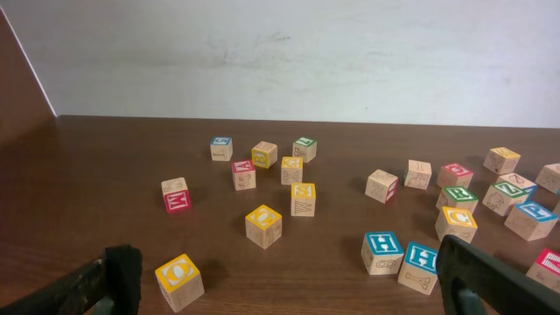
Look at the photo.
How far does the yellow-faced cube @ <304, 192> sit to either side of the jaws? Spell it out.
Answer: Right: thirty millimetres.
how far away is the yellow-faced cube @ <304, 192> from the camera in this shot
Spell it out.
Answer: Three hundred fifty-eight millimetres.
